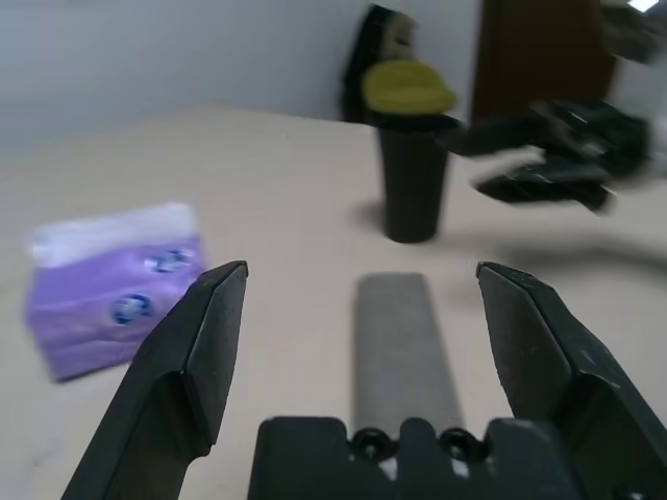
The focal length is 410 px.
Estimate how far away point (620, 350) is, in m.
0.28
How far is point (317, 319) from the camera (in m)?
0.33
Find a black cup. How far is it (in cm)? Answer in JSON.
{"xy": [413, 141], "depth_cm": 35.7}
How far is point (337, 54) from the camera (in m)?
1.97
